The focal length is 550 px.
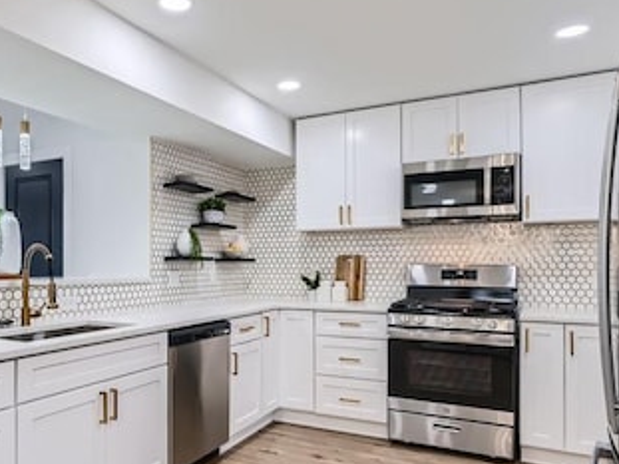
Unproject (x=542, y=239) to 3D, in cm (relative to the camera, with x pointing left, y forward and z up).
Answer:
(-160, 409, -7)

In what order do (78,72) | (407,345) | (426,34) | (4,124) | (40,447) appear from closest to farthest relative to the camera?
(40,447)
(78,72)
(426,34)
(407,345)
(4,124)

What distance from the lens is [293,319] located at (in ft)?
13.6

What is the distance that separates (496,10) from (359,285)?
7.73ft

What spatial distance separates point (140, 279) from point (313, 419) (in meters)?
1.68

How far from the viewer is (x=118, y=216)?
13.0ft

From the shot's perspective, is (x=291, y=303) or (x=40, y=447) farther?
(x=291, y=303)

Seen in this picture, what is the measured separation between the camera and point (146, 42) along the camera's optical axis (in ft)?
9.40

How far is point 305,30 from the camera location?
9.70 feet

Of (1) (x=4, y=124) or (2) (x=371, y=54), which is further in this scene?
(1) (x=4, y=124)

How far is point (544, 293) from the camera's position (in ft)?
13.3

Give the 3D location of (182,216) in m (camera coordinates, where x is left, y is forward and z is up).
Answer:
(1.00, 4.17, 0.12)

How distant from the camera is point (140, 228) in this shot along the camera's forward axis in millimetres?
3849

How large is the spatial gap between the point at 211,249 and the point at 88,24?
7.87 ft

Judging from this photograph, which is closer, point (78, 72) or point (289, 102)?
point (78, 72)

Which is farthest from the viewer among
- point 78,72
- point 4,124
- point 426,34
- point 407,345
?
point 4,124

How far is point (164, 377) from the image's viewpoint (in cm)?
281

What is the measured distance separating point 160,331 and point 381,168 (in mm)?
2246

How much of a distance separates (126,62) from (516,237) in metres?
2.92

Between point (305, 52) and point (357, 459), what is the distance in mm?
2489

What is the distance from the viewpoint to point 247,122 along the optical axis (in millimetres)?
3924

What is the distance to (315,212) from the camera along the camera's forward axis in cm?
452

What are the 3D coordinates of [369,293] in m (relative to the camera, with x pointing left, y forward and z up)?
(-0.47, 4.61, -0.52)
